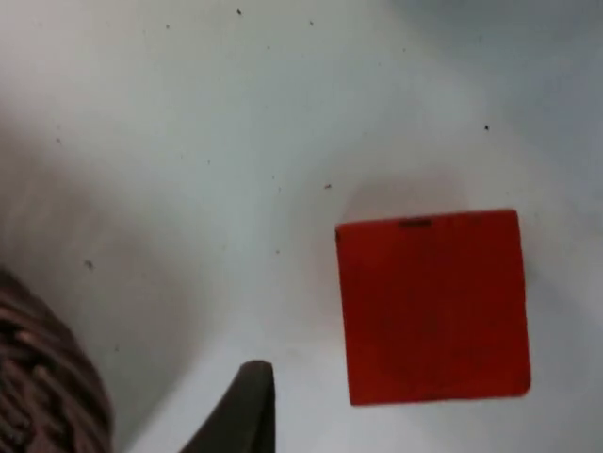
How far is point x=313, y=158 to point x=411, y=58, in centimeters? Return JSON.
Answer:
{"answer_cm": 4.9}
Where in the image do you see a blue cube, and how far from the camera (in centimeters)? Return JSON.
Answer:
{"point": null, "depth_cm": null}
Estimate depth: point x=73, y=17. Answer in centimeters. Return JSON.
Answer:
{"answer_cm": 21.0}
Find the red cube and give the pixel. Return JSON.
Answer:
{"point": [432, 306]}
